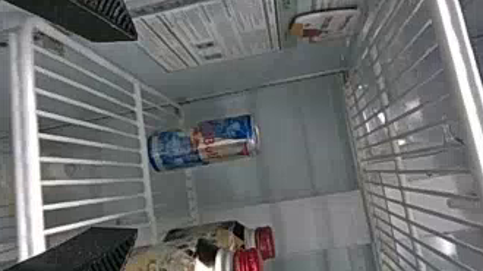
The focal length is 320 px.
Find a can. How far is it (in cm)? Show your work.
Location: (221, 139)
Opposite edges: (150, 153), (256, 133)
Span in pixels = sqrt((256 - 150)^2 + (153 - 133)^2) = 108 px
Actual span ≈ 13.0 cm
Depth = focal length * actual span / span in pixels = 320 * 13.0 / 108 = 38.5 cm
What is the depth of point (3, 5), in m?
0.226
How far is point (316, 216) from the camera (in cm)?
50.0
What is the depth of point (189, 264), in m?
0.229
